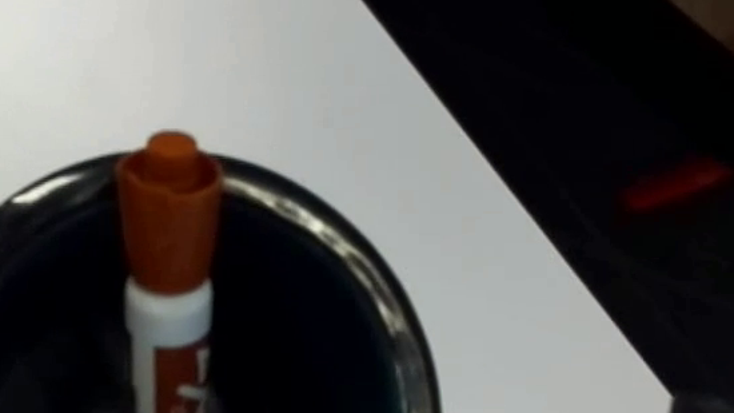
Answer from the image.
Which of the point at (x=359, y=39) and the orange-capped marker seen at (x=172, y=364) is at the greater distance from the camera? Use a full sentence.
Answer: Between the point at (x=359, y=39) and the orange-capped marker seen at (x=172, y=364), the object deeper in the scene is the point at (x=359, y=39).
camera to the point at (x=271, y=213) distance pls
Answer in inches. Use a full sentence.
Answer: From the lens, the point at (x=271, y=213) is about 7.4 inches away.
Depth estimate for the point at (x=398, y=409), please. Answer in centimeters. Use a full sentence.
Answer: The point at (x=398, y=409) appears at a camera distance of 18.7 centimeters.
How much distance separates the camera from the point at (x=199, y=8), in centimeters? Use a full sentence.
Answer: The point at (x=199, y=8) sits 29.3 centimeters from the camera.
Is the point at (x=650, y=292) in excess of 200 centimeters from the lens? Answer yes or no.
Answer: No.
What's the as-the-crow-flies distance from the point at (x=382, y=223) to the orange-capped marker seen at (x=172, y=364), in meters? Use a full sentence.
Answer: The 3D distance between the point at (x=382, y=223) and the orange-capped marker seen at (x=172, y=364) comes to 0.118 meters.
